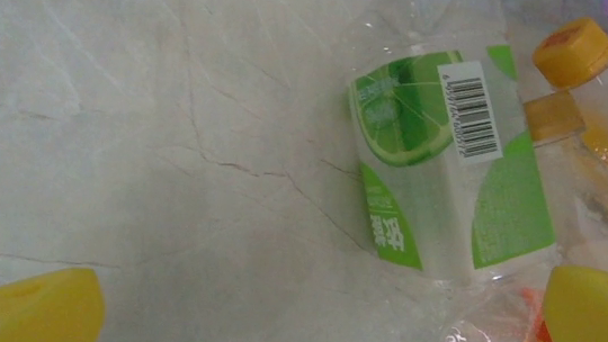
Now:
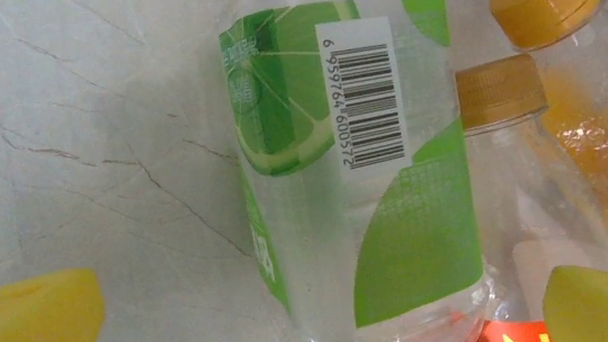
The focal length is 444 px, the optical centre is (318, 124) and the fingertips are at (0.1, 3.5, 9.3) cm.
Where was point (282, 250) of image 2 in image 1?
[416, 219]
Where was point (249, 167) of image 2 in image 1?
[383, 166]
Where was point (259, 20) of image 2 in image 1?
[400, 64]
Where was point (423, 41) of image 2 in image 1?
[502, 76]
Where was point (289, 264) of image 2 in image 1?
[422, 228]
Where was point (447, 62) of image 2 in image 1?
[517, 91]
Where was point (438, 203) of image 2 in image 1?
[521, 186]
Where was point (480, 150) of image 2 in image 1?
[542, 156]
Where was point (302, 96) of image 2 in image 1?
[431, 110]
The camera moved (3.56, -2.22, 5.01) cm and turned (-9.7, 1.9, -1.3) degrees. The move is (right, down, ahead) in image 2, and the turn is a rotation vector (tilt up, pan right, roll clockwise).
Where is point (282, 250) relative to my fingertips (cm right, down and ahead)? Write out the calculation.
In image 1: (416, 219)
Lens distortion: small
With the camera's turn undone = (416, 219) rotated by (9.7, -1.9, 1.3) degrees = (397, 144)
Parallax in x = 397 − 282 = 115 px
Pixels from centre = 397 − 318 = 79 px
Depth = (focal length × move right − pixels from centre × move ahead) / parallax = (444 × 3.56 − 79 × 5.01) / 115 = (1580.64 − 395.79) / 115 = 1184.85 / 115 = 10.3 cm
Right of the camera = (x − centre x) × depth / focal length = (282 − 318) × 10.3 / 444 = -0.8 cm
Down from the camera = (y − centre y) × depth / focal length = (250 − 124) × 10.3 / 444 = 2.9 cm
Offset = (right, down, depth) − fingertips = (-0.8, 2.9, 10.3) − (0.1, 3.5, 9.3) = (-0.9, -0.6, 1.0) cm
Between the fingers? maybe
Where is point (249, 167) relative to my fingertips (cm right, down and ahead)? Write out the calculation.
In image 1: (383, 166)
Lens distortion: small
With the camera's turn undone = (383, 166) rotated by (9.7, -1.9, 1.3) degrees = (368, 92)
Parallax in x = 368 − 249 = 119 px
Pixels from centre = 368 − 318 = 50 px
Depth = (focal length × move right − pixels from centre × move ahead) / parallax = (444 × 3.56 − 50 × 5.01) / 119 = (1580.64 − 250.5) / 119 = 1330.14 / 119 = 11.2 cm
Right of the camera = (x − centre x) × depth / focal length = (249 − 318) × 11.2 / 444 = -1.7 cm
Down from the camera = (y − centre y) × depth / focal length = (167 − 124) × 11.2 / 444 = 1.1 cm
Offset = (right, down, depth) − fingertips = (-1.7, 1.1, 11.2) − (0.1, 3.5, 9.3) = (-1.8, -2.4, 1.9) cm
Between the fingers? no
